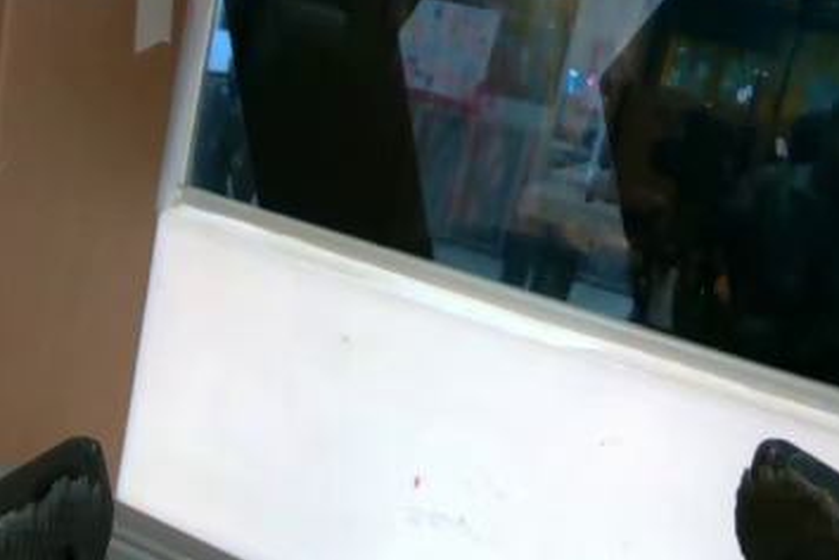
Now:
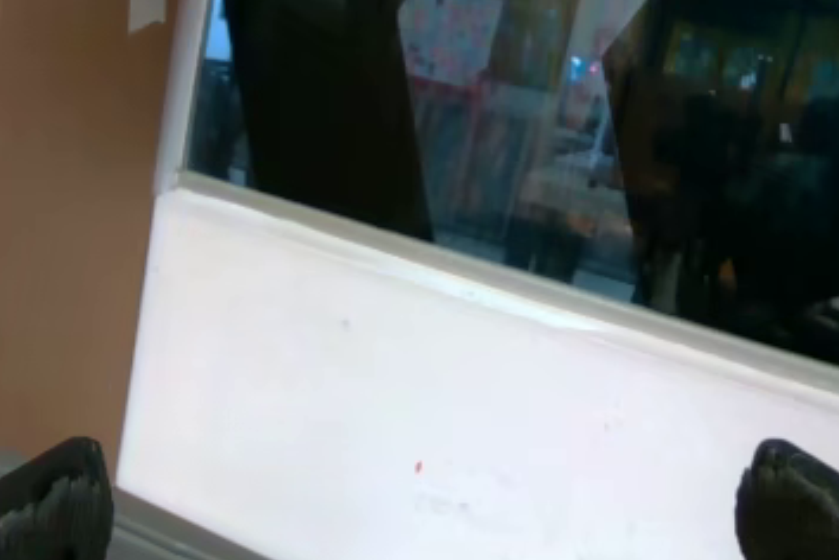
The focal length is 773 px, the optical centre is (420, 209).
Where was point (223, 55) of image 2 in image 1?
[224, 67]
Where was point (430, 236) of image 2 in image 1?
[428, 250]
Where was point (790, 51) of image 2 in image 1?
[786, 65]
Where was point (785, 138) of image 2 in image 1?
[781, 153]
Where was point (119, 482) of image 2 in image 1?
[121, 495]
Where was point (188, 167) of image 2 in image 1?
[191, 183]
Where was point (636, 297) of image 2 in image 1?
[633, 312]
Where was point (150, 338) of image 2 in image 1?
[154, 351]
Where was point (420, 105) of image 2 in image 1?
[419, 118]
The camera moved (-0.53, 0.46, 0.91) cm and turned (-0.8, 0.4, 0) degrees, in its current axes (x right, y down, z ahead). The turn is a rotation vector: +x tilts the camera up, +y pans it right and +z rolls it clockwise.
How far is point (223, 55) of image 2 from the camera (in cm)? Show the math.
Match in image 1: (224, 67)
Lens distortion: small
Without the rotation = (224, 67) rotated by (0.8, -0.4, 0) degrees = (218, 56)
Parallax in x = 218 - 223 = -5 px, too small to triangulate
Estimated depth ~ 83.5 cm
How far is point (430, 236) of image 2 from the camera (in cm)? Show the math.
Match in image 1: (428, 250)
Lens distortion: small
Without the rotation = (428, 250) rotated by (0.8, -0.4, 0) degrees = (423, 239)
Parallax in x = 423 - 430 = -7 px, too small to triangulate
Estimated depth ~ 77.8 cm
